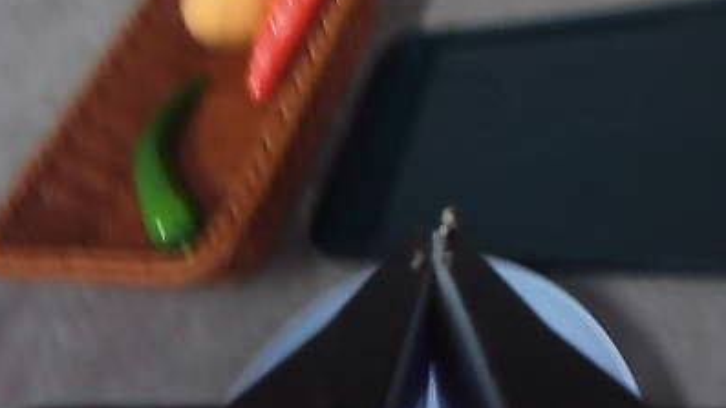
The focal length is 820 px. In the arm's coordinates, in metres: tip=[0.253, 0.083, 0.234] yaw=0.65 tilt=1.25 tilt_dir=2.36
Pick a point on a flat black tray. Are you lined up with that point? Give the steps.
Flat black tray: pixel (611, 130)
Spot straight below the gripper: below the image
Offset right in the image ≈ 0.014 m
Offset up in the image ≈ 0.209 m
Image right, in the arm's axes = (cos(yaw), sin(yaw)) = (cos(0.65), sin(0.65)) = (0.796, 0.605)
Image up, in the arm's axes = (-sin(yaw), cos(yaw)) = (-0.605, 0.796)
Move = offset right × image right + offset up × image up = 0.014 × (0.796, 0.605) + 0.209 × (-0.605, 0.796) = (-0.115, 0.175) m
Goal = tip + move = (0.253, 0.083) + (-0.115, 0.175) = (0.138, 0.258) m
Length of the move = √((-0.115)² + 0.175²) = 0.209 m
Lined up (within 0.02 m)? 0.209 ≥ 0.02, so no
